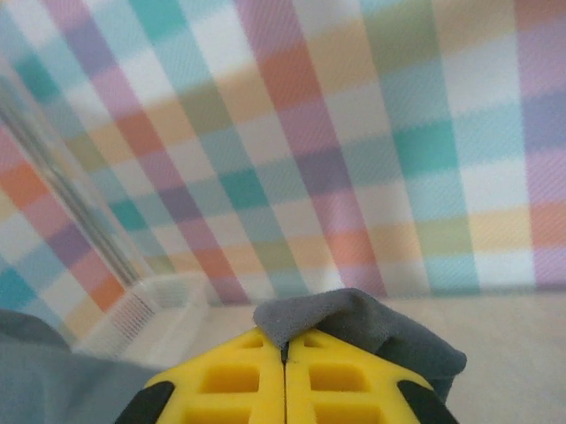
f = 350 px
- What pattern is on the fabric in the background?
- Multicoloured checks
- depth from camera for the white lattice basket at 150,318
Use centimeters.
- around 96.4 centimetres
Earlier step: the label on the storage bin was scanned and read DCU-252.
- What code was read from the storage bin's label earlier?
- The label read DCU-252.
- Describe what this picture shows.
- A yellow gripper holds a piece of dark grey cloth above a pale surface, with more grey cloth and a white basket to the left and a colourful checked fabric behind.
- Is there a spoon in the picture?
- No, there is no spoon in view.
